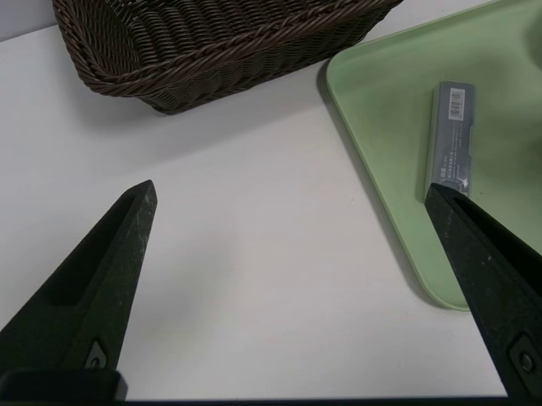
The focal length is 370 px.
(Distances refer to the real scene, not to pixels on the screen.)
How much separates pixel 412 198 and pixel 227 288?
0.182m

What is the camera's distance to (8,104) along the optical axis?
0.390 m

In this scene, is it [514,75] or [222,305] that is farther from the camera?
[514,75]

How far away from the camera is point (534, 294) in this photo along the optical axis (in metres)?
0.077

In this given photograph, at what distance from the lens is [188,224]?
1.095 ft

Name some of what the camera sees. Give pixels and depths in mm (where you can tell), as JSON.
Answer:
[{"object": "dark brown wicker basket", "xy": [196, 45]}, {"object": "grey plastic case", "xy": [450, 135], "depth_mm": 329}]

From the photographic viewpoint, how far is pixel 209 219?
1.097ft

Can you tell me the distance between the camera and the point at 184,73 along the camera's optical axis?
0.269 m

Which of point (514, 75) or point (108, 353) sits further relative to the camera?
point (514, 75)

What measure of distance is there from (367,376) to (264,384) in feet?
0.266

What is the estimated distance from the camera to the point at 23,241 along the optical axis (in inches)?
13.31

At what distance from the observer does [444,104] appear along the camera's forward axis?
13.39 inches

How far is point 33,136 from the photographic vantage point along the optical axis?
375 mm

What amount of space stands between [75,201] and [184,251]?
0.403 feet

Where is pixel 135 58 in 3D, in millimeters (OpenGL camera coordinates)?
(-140, 148, -370)

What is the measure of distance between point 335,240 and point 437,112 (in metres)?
0.154

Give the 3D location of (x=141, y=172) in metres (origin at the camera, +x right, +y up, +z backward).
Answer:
(-0.127, 0.030, -0.354)

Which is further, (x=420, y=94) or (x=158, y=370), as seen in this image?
(x=420, y=94)
